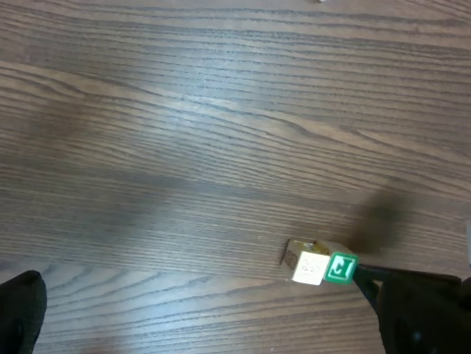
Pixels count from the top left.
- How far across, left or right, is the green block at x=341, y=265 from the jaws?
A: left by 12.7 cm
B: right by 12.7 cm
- B
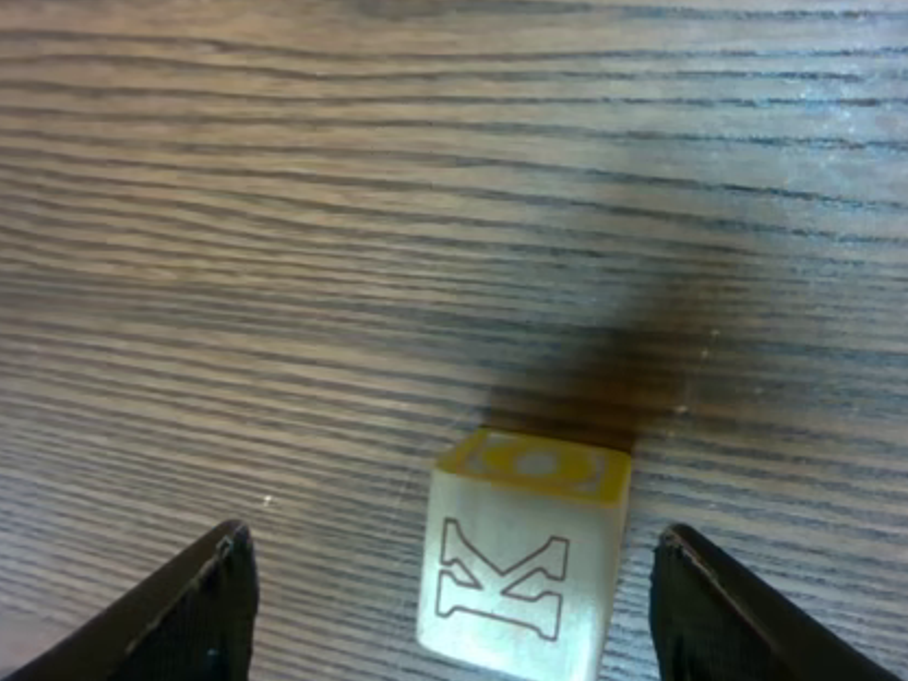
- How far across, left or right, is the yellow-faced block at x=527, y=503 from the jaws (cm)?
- right by 1.2 cm
